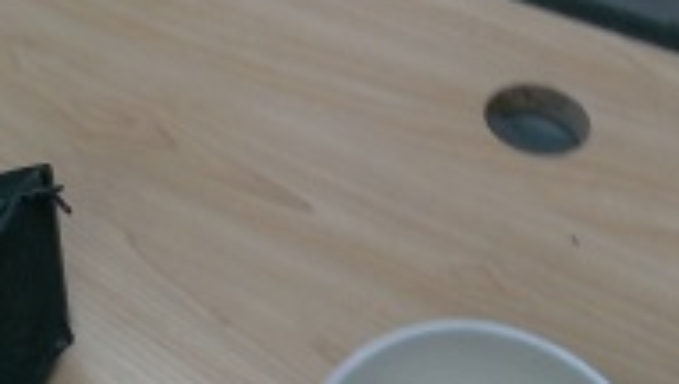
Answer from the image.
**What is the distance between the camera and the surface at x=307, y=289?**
That's 29.9 cm.

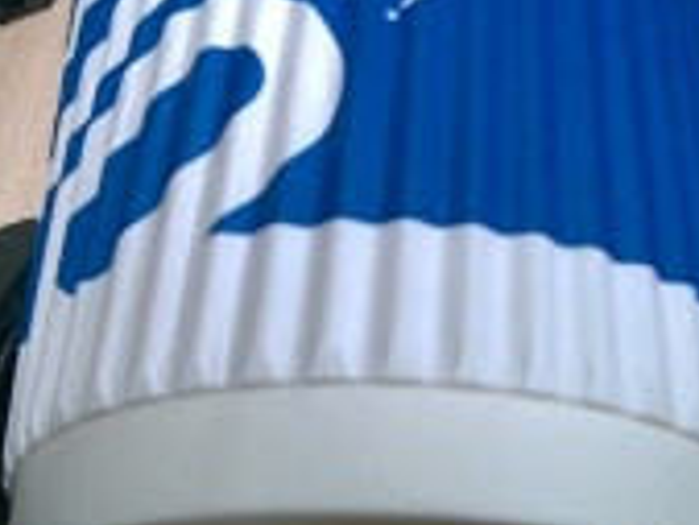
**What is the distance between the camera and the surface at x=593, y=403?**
That's 5.4 cm.

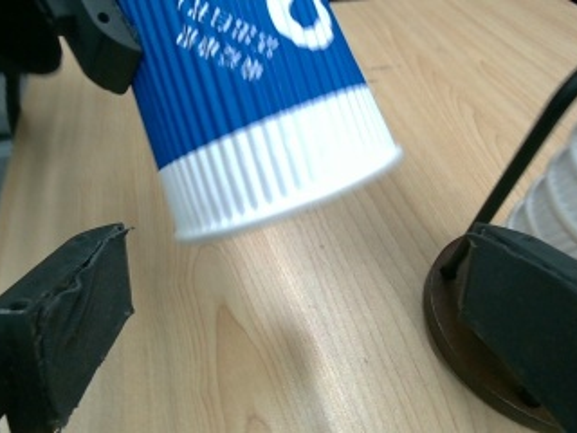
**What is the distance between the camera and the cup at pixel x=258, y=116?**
That's 9.5 cm.

